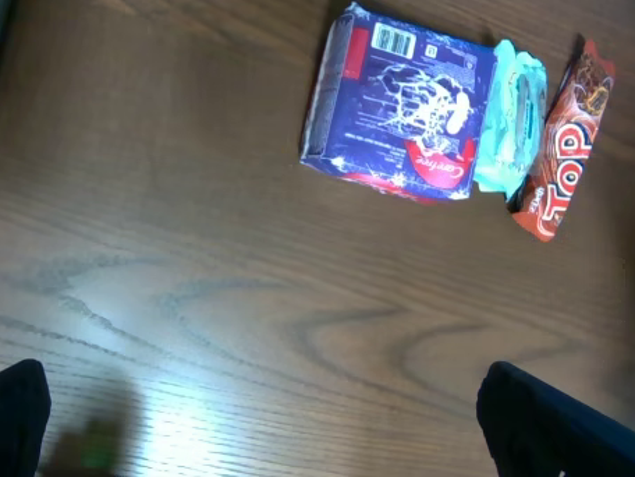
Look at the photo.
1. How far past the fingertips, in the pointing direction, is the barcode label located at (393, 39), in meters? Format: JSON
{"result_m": 0.283}
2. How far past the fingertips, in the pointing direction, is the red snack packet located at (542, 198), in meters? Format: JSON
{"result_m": 0.297}
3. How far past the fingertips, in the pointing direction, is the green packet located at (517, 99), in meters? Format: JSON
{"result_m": 0.309}
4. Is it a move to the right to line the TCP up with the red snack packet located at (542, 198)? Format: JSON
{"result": true}
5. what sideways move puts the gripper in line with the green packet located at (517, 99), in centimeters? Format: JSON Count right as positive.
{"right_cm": 21.0}
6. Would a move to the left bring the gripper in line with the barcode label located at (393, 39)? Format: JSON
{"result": false}
